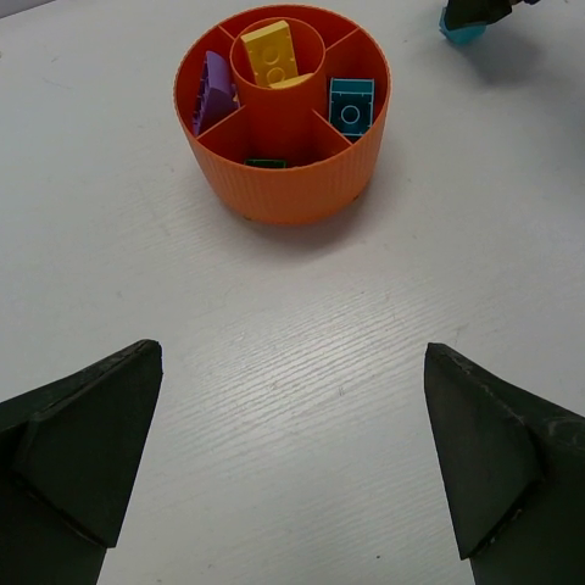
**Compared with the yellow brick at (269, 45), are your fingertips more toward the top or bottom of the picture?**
bottom

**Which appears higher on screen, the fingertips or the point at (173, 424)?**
the fingertips

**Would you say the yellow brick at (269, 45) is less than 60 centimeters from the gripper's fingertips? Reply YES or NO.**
YES

